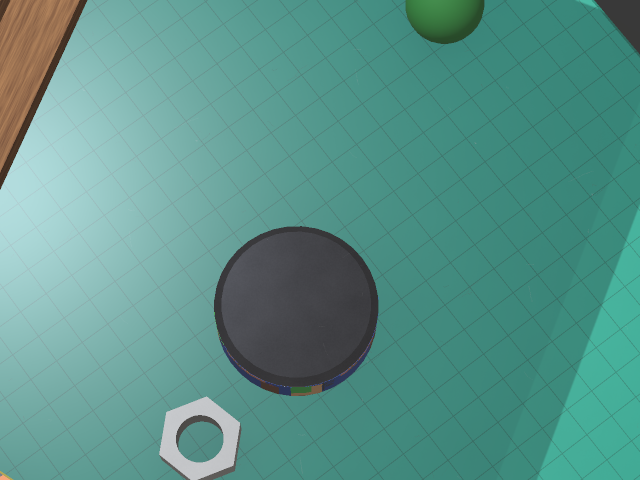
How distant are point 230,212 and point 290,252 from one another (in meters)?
0.06

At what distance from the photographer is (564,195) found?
1.07m

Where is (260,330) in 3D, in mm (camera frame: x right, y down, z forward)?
(-30, 46, 1015)

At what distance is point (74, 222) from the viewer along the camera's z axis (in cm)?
106.5

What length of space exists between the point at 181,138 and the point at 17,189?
0.09 meters

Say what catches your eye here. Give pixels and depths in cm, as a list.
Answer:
- can (296, 310): 101.7 cm

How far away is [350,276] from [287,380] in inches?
2.48

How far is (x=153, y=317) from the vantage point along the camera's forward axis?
105.2 cm

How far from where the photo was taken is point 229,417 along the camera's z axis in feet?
3.34

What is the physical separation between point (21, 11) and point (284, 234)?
0.20 metres

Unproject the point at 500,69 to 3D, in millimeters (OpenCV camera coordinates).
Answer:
(99, -94, 1088)

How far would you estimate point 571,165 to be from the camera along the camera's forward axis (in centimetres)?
107.4

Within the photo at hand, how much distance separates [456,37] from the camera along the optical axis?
1.07 meters

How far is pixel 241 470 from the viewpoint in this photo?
1.03 metres

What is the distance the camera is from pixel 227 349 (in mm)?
1016

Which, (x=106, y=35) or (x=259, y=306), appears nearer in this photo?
(x=259, y=306)
